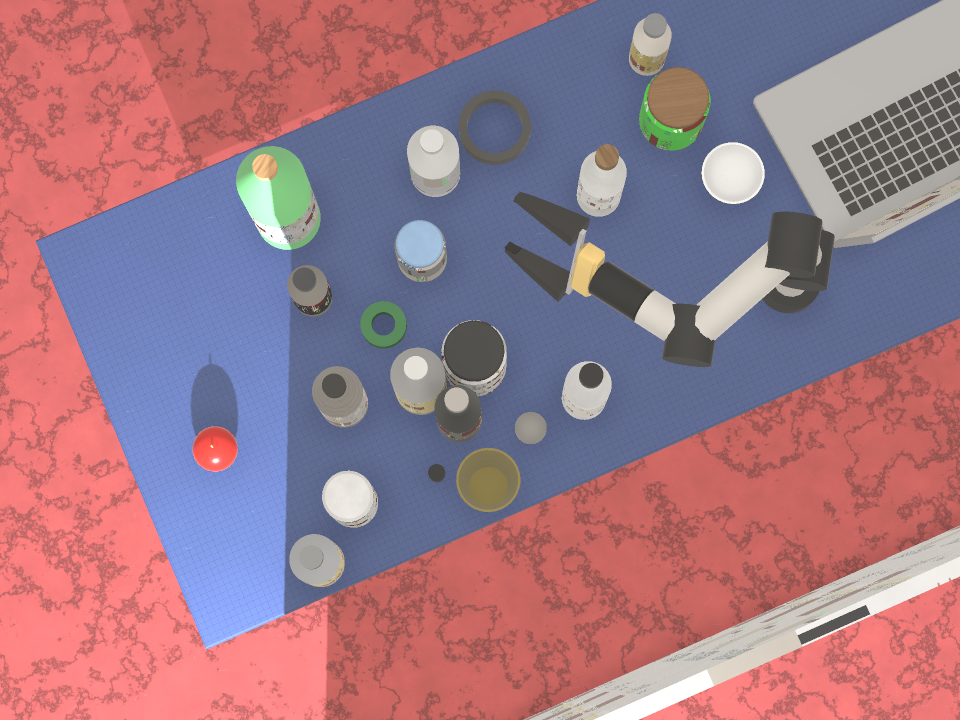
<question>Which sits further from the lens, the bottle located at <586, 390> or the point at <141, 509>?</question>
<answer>the point at <141, 509></answer>
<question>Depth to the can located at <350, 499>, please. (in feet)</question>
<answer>approx. 9.2 ft</answer>
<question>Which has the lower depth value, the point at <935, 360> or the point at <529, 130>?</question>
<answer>the point at <529, 130></answer>
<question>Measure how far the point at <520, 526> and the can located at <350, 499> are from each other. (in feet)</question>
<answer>approx. 3.0 ft</answer>
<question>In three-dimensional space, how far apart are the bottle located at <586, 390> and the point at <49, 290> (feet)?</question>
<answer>approx. 4.3 ft</answer>
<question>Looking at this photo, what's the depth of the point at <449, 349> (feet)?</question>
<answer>approx. 9.2 ft</answer>
